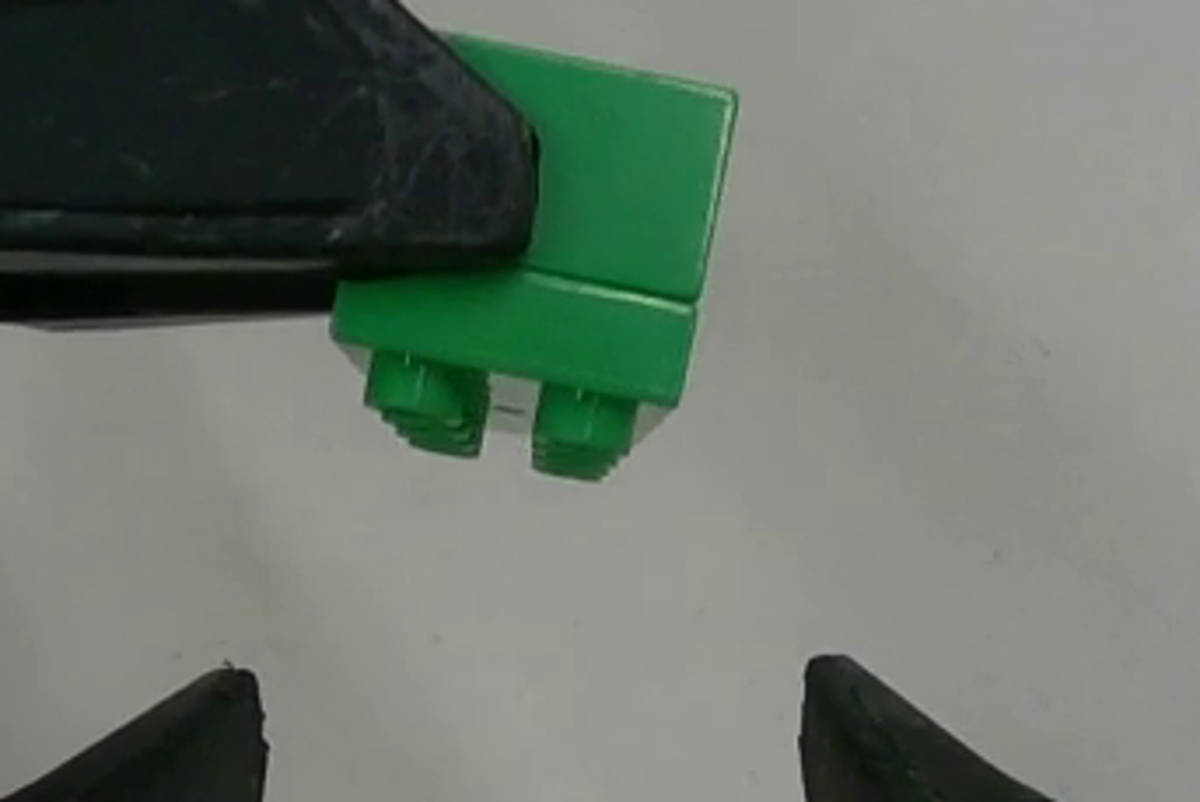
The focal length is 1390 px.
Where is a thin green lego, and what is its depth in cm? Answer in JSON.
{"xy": [586, 327], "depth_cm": 12.0}
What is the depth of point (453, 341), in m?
0.12
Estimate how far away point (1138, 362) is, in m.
0.45
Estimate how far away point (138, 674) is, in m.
0.48
